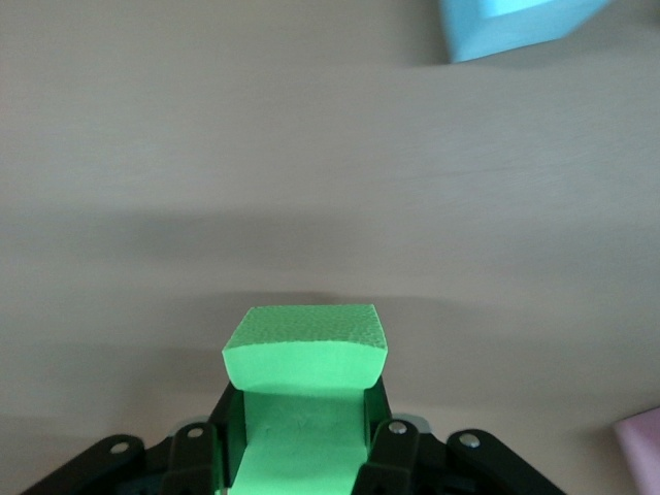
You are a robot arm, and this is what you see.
hey which is further back, the point at (385, 162) or the point at (319, 418)
Answer: The point at (385, 162)
hey which is further back, the green block located at (304, 345) or the point at (97, 114)
Answer: The point at (97, 114)
hey which is further back, the point at (515, 245) or the point at (241, 345)
Answer: The point at (515, 245)
Estimate, in the real 3D scene, the distance from the green block located at (304, 345) to the point at (241, 345). Round it. Say it as you would aloud.
Answer: Two centimetres
What is the distance between the camera and the point at (289, 154)? Round it. Say it as you would aloud.
Answer: Twenty-four centimetres
Estimate the camera's range to the point at (295, 253). Round it. Say it as you would aloud.
Answer: Twenty-four centimetres
Report the point-to-point distance between the point at (319, 418) and the point at (515, 245). Round it. Say it as you would aloud.
Answer: Sixteen centimetres
